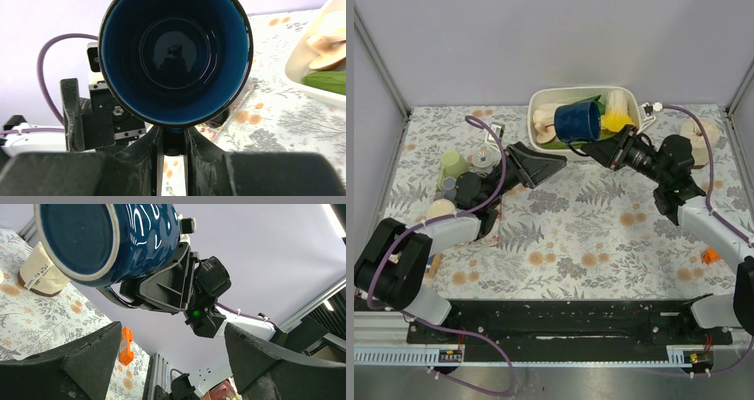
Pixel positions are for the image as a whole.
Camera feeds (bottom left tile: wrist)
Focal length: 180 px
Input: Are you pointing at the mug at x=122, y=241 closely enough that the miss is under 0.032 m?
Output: no
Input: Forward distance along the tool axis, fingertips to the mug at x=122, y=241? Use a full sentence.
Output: Along the tool axis, the mug at x=122, y=241 sits beyond the tool tip by 15 mm.
